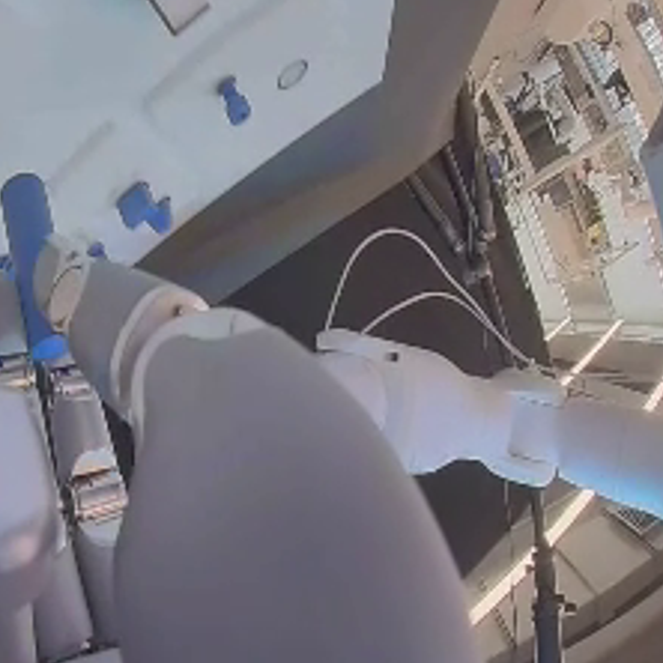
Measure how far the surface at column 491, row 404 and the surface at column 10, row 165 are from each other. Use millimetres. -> 492 millimetres
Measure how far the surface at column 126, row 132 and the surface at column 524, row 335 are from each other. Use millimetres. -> 1483 millimetres
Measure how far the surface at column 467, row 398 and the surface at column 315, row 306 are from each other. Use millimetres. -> 386 millimetres
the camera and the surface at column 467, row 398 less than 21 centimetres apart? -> no
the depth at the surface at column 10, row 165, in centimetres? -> 14.8 centimetres
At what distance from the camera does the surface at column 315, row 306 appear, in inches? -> 30.6 inches
